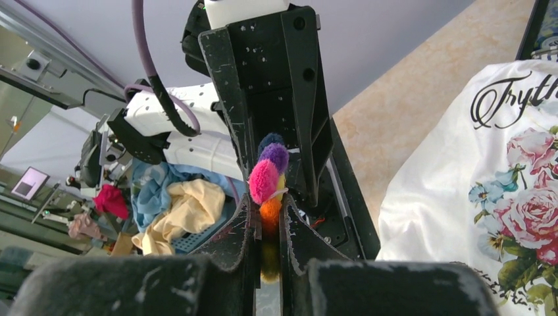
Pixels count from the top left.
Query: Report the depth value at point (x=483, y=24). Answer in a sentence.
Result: Point (x=483, y=24) lies at roughly 53.1 centimeters from the camera.
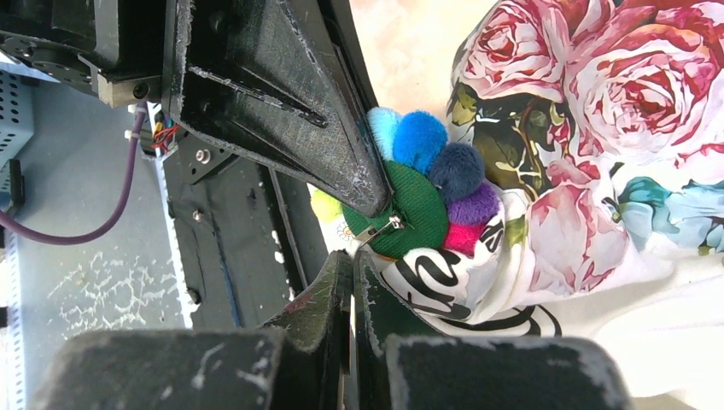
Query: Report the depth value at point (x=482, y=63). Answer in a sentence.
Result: Point (x=482, y=63) lies at roughly 14.8 centimeters from the camera.
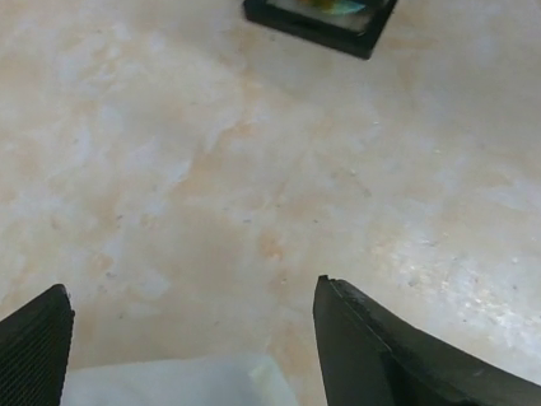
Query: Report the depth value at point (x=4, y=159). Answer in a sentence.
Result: Point (x=4, y=159) lies at roughly 26.8 centimeters from the camera.
